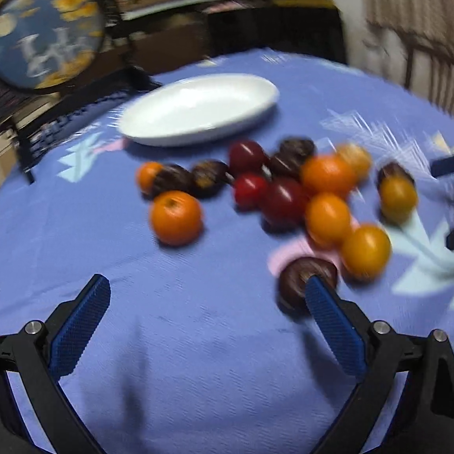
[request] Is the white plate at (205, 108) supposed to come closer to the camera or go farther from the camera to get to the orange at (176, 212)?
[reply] closer
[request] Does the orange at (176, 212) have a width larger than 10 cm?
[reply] no
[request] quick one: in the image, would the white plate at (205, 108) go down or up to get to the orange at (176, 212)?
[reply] down
